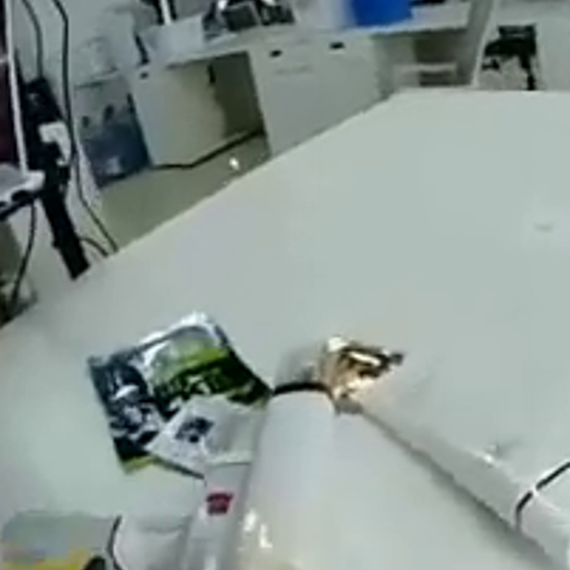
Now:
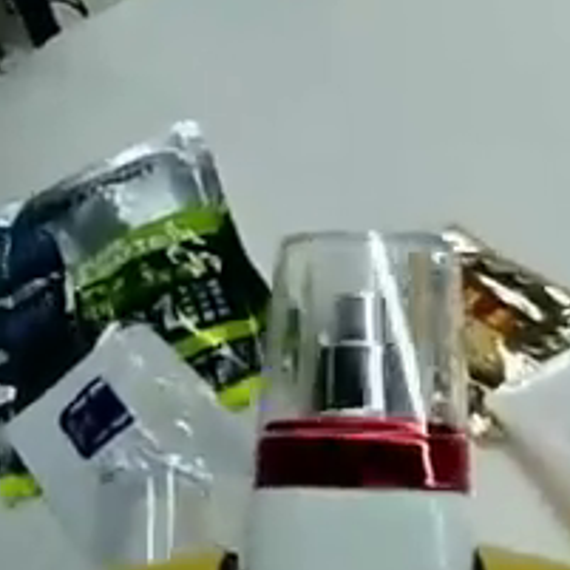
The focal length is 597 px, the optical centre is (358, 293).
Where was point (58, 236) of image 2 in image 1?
[137, 366]
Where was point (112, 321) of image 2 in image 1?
[177, 398]
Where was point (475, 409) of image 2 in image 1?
[347, 402]
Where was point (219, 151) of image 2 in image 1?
[221, 322]
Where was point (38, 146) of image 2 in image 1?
[109, 327]
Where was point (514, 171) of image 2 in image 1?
[373, 310]
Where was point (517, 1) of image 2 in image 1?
[388, 218]
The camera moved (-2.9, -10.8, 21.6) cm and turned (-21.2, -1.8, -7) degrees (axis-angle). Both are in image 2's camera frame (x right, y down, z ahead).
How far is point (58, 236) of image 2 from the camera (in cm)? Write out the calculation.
Match in image 1: (137, 366)
Lens distortion: too large to triangulate
Depth ≈ 23.9 cm
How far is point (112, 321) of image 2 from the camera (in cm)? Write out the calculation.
Match in image 1: (177, 398)
Lens distortion: too large to triangulate
Depth ≈ 20.5 cm
